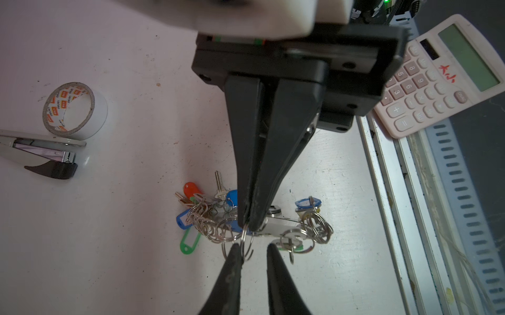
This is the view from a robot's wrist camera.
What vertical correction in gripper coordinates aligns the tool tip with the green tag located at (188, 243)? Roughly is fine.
You'd move 138 mm down.
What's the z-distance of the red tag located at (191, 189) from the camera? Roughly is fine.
That's 273 mm.
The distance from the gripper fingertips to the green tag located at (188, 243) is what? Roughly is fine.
Around 205 mm, I'd say.
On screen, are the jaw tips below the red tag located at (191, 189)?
Yes.
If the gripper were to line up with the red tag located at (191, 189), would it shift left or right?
For the red tag located at (191, 189), it's left.
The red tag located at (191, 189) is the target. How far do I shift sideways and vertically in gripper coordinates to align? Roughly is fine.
It's 94 mm left and 80 mm down.
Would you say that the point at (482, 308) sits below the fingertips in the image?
Yes.
